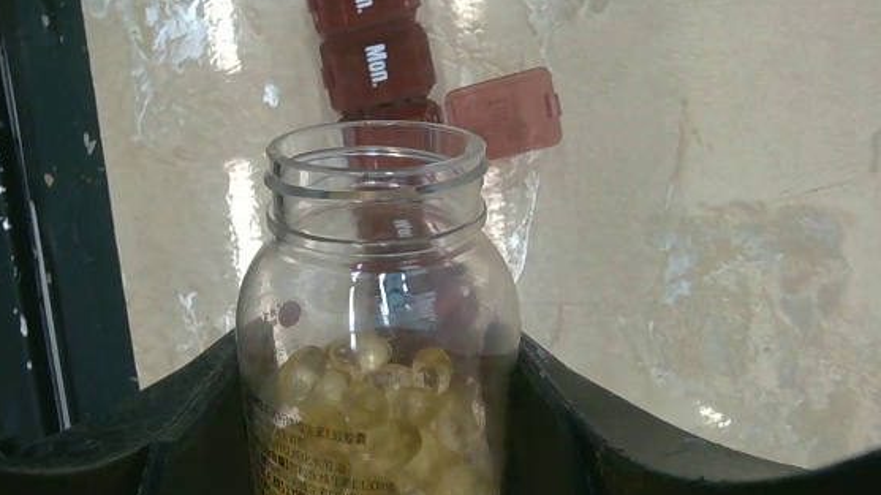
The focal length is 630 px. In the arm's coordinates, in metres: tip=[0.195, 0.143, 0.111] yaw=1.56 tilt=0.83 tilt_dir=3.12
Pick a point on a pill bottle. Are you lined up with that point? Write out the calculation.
Pill bottle: pixel (380, 304)
Going straight down, the gripper lands at: (381, 332)
Error right in the image ≈ 0.000 m
Error up in the image ≈ 0.014 m
Image right, in the arm's axes = (cos(yaw), sin(yaw)) = (cos(1.56), sin(1.56)) = (0.011, 1.000)
Image up, in the arm's axes = (-sin(yaw), cos(yaw)) = (-1.000, 0.011)
Move = error right * image right + error up * image up = 0.000 * (0.011, 1.000) + 0.014 * (-1.000, 0.011) = (-0.014, 0.000) m
New position = tip + move = (0.195, 0.143) + (-0.014, 0.000) = (0.181, 0.143) m
Length of the move = sqrt((-0.014)^2 + 0.000^2) = 0.014 m
Lined up (within 0.02 m)? 0.014 < 0.02, so yes
